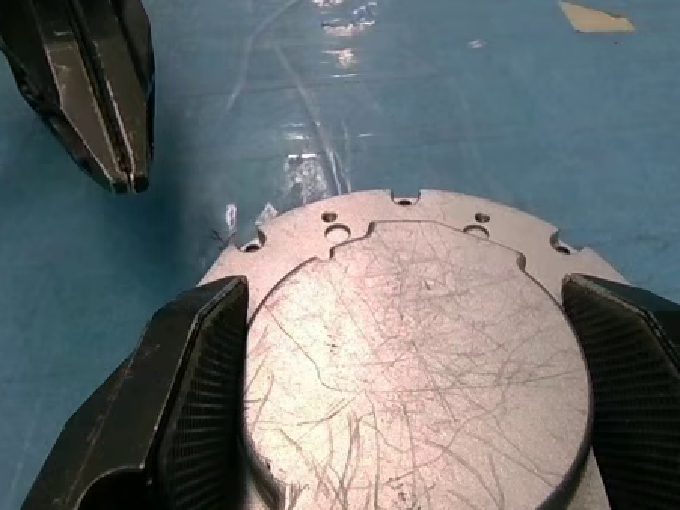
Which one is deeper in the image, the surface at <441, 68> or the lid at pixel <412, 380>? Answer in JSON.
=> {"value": "surface at <441, 68>"}
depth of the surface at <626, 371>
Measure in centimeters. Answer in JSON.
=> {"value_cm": 8.2}
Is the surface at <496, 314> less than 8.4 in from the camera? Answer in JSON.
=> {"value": true}
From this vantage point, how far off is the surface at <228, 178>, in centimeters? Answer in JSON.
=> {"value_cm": 19.9}
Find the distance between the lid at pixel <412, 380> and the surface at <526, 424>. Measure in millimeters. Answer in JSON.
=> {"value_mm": 17}
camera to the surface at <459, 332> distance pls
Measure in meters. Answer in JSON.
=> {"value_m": 0.093}
